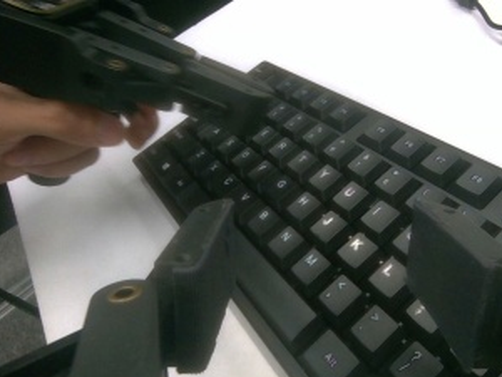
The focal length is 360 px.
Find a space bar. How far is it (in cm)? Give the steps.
Position in the image: (290, 317)
Endpoints: (255, 307), (286, 281)
Size in pixels = sqrt((286 - 255)**2 + (307 - 281)**2) = 40 px
Physical size ~ 1.7 cm
Depth = focal length * physical size / size in pixels = 360 * 1.7 / 40 = 15.3 cm
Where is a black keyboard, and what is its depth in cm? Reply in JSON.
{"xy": [325, 176], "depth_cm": 19.0}
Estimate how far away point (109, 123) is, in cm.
18.1
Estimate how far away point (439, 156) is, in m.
0.174
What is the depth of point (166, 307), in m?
0.069
